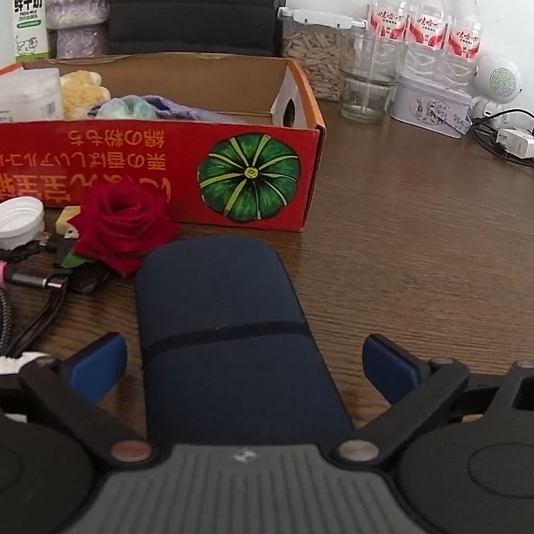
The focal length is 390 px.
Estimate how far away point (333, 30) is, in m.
0.453
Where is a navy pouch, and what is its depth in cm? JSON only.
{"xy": [225, 306], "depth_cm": 15.3}
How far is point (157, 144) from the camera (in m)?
0.210
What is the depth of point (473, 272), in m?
0.232
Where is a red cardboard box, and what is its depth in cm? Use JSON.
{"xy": [111, 166], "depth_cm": 21.9}
